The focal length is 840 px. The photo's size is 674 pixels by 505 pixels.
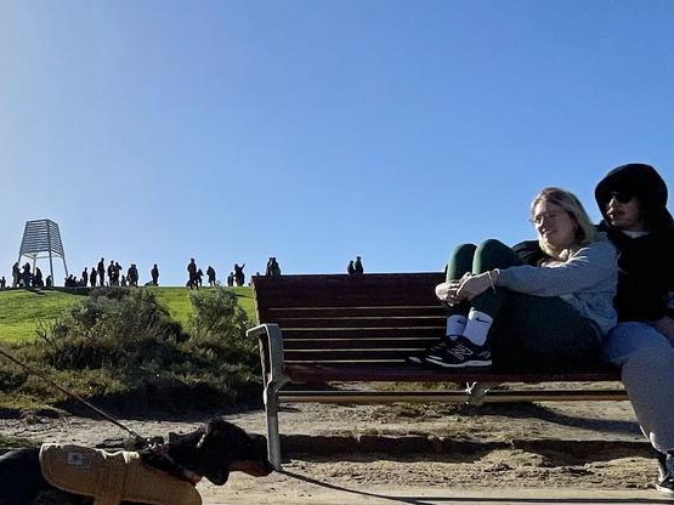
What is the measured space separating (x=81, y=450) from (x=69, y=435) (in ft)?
13.1

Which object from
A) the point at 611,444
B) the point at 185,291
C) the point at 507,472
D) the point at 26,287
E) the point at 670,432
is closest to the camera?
the point at 670,432

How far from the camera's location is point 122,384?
349 inches

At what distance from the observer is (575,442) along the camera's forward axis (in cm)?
591

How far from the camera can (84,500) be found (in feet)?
8.95

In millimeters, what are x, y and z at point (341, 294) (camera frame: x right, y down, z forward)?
(6, 268, 5615)

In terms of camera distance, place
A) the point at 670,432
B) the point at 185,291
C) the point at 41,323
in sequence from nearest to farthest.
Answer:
the point at 670,432, the point at 41,323, the point at 185,291

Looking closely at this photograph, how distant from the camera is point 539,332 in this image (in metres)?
4.37

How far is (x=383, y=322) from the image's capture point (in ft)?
18.2

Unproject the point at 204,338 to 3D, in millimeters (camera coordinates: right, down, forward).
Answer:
(-1989, 1280, 12493)

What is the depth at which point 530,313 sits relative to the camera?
4425 mm

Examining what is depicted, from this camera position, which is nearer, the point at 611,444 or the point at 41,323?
the point at 611,444

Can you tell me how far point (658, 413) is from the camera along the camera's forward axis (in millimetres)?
4141

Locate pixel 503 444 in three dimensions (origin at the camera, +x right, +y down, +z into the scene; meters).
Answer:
(1.02, 1.23, 5.90)

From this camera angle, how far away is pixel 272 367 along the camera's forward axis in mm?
4488

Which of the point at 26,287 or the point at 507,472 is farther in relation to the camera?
the point at 26,287

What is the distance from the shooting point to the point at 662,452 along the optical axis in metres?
4.15

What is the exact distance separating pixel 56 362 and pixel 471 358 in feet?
26.4

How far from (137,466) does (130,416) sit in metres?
5.68

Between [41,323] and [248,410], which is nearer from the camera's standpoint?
[248,410]

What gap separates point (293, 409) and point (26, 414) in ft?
9.84

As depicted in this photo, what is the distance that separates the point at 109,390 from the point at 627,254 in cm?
565

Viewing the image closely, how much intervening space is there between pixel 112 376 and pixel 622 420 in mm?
5158
